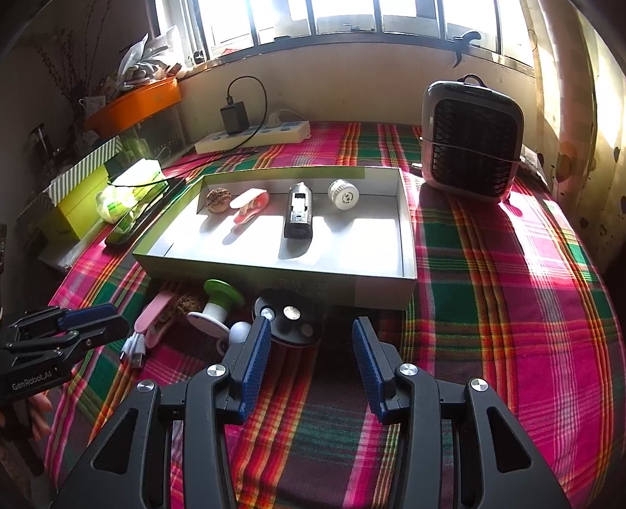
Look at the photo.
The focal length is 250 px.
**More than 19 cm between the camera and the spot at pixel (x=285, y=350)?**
no

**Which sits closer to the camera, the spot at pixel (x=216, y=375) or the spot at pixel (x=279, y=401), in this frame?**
The spot at pixel (x=216, y=375).

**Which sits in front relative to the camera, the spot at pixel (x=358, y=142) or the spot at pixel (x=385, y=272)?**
The spot at pixel (x=385, y=272) sits closer.

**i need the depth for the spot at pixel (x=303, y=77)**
The depth is 44.6 cm.

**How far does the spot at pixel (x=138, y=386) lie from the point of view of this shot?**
Roughly 6.0 cm from the viewpoint.

